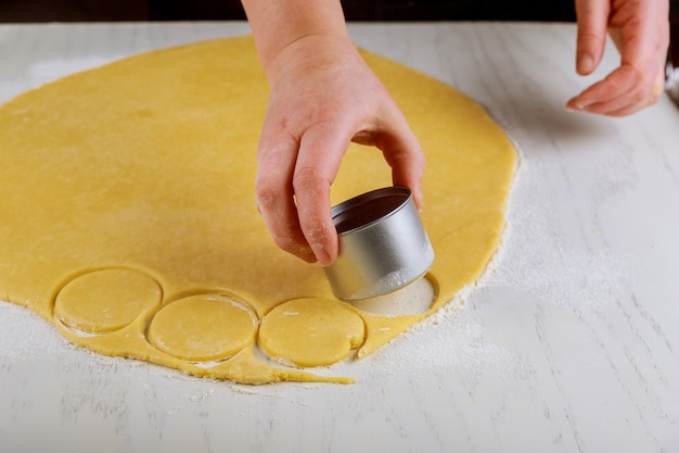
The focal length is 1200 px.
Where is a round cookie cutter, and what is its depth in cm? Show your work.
Location: (379, 244)
Edges: (351, 300), (406, 187)
Size in the image = √((406 − 351)² + (300 − 187)²) = 126 px
Actual size ≈ 8.4 cm
Distance from the camera = focal length × actual size / size in the image = 1200 × 8.4 / 126 = 80.0 cm
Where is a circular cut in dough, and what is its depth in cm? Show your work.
Location: (203, 328)
Edges: (149, 331), (256, 324)
Size in the image = √((256 − 149)² + (331 − 324)²) = 107 px
Actual size ≈ 7.3 cm
Distance from the camera = focal length × actual size / size in the image = 1200 × 7.3 / 107 = 81.9 cm
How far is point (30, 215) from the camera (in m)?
0.917
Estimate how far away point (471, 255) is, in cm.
89.3
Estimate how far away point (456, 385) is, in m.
0.790
